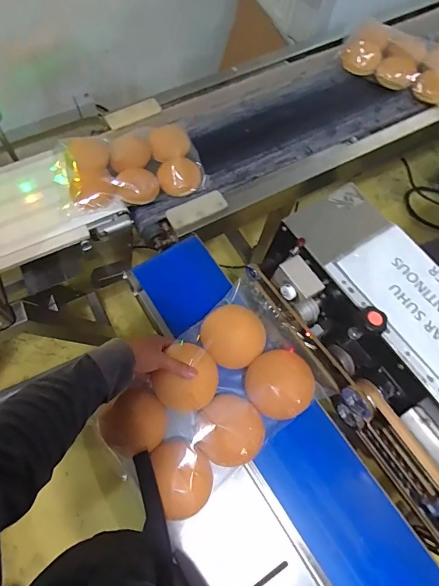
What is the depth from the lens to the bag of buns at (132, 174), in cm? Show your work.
Opposite edges: (68, 185), (201, 165)
Real span across the view: about 30.9 cm
Apparent span = sqrt((201 - 68)^2 + (185 - 165)^2) = 134 px
Focal length: about 380 px
Distance = focal length * real span / apparent span = 380 * 30.9 / 134 = 87.6 cm
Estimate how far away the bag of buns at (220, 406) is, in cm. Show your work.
Opposite edges: (121, 456), (275, 308)
Real span across the view: about 31.6 cm
Apparent span = sqrt((275 - 121)^2 + (456 - 308)^2) = 214 px
Distance = focal length * real span / apparent span = 380 * 31.6 / 214 = 56.1 cm
